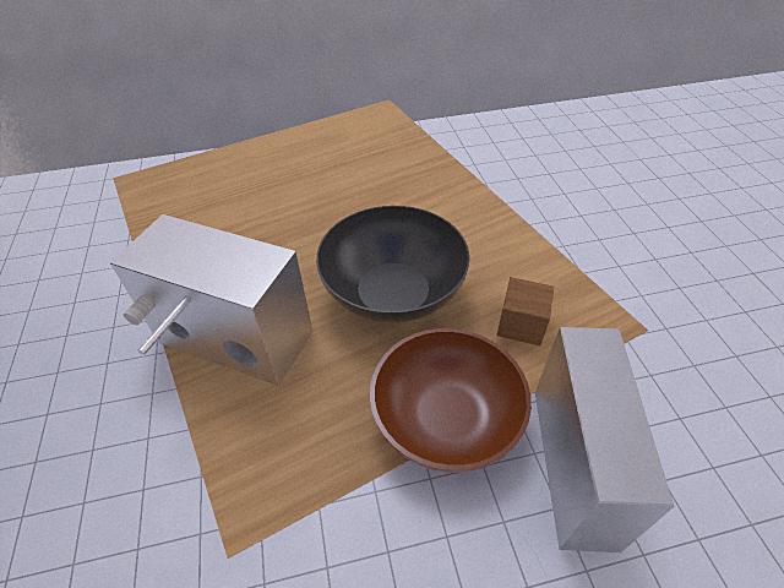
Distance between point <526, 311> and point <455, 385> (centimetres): 7
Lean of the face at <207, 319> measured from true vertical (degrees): 0
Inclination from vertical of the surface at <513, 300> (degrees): 90
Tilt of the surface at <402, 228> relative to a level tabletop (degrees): 57
